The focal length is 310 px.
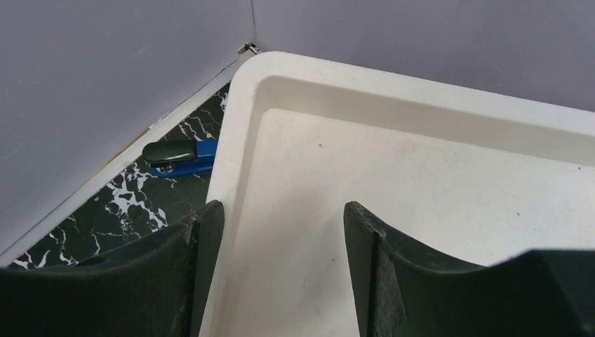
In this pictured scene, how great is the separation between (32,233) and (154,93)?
23.9cm

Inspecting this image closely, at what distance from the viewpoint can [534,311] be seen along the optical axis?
1.43 inches

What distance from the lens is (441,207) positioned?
190mm

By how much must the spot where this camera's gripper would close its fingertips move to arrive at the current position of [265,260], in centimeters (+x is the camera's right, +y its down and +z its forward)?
(-1.1, 3.4, 2.7)

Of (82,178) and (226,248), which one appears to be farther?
(82,178)

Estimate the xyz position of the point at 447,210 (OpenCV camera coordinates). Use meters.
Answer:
(0.093, 0.024, 0.189)

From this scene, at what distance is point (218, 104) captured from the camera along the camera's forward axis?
1.500ft

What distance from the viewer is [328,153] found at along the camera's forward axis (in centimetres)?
19.2

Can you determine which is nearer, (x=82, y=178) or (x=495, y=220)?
(x=495, y=220)

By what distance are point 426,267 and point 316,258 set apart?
11.7cm

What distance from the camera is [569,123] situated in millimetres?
172

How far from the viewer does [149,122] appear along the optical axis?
0.442 metres

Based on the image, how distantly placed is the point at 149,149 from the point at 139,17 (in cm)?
14.6

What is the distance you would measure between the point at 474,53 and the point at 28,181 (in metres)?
0.478

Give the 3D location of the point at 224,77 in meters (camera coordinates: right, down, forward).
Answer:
(-0.117, -0.149, 0.479)

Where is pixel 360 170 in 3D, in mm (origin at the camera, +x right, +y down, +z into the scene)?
(39, -1, 191)

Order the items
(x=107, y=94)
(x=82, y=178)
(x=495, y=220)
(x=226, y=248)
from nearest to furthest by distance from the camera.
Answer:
(x=226, y=248) < (x=495, y=220) < (x=107, y=94) < (x=82, y=178)

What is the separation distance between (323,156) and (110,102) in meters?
0.306

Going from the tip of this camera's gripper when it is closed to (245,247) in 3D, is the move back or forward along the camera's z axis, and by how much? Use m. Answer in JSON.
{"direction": "forward", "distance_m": 0.028}

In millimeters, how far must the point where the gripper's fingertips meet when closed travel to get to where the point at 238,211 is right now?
34

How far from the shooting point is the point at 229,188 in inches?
6.23

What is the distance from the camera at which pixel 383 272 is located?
0.273 ft

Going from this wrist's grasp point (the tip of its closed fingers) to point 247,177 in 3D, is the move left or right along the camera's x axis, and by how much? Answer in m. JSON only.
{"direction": "left", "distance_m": 0.022}

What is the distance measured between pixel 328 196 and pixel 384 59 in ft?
0.653

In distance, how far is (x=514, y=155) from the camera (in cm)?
20.0

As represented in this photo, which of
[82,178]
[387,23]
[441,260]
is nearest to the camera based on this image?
[441,260]

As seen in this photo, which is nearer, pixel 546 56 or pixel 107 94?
pixel 546 56
